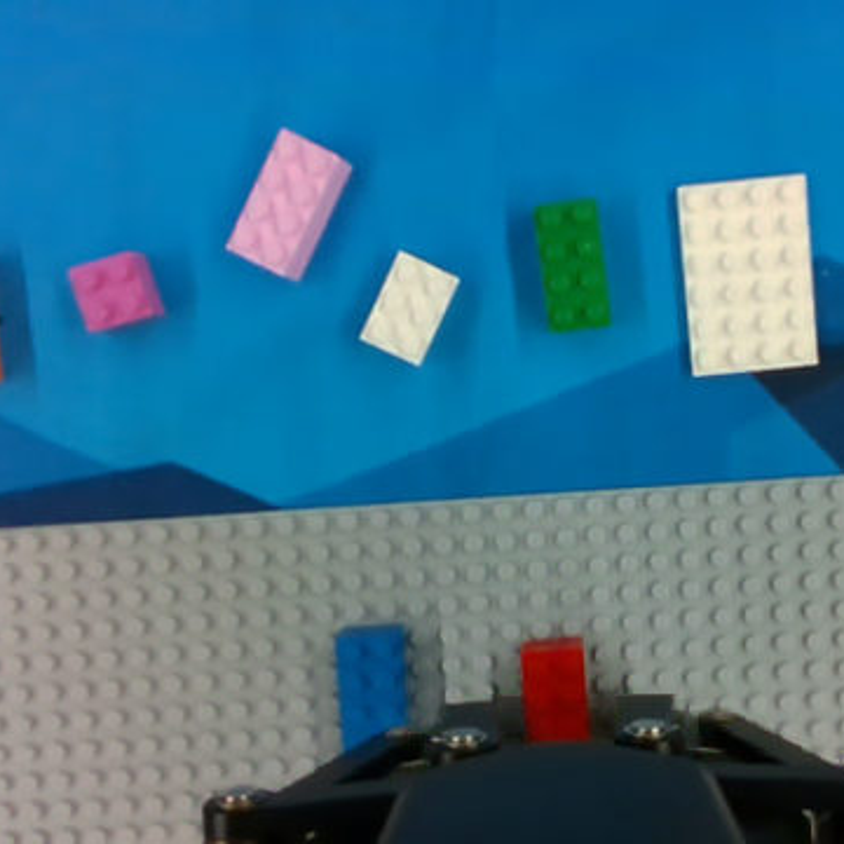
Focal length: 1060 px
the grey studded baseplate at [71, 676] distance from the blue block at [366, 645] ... 0.081 m
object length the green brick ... 0.031 m
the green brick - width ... 0.015 m
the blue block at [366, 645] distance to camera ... 0.271 m
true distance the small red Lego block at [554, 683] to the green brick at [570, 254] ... 0.106 m
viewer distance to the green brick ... 0.261 m
